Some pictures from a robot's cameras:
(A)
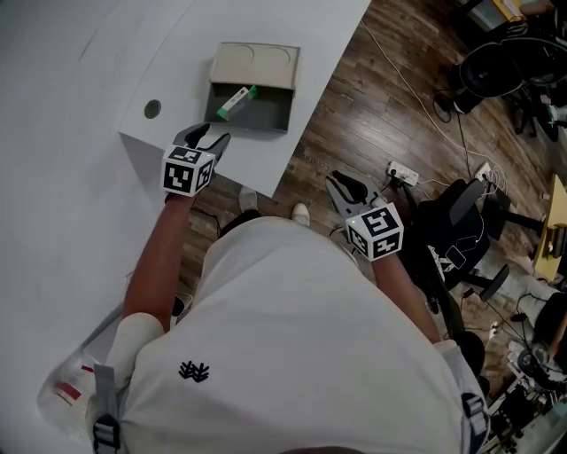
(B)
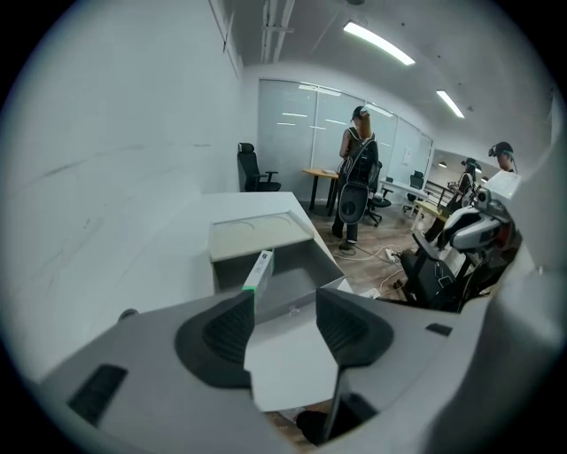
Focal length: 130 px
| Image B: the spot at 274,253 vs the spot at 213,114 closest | the spot at 274,253 |
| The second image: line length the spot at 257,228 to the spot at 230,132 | 1.403 m |
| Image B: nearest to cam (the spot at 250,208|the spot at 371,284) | the spot at 250,208 |
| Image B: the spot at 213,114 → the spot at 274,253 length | 1.084 m |
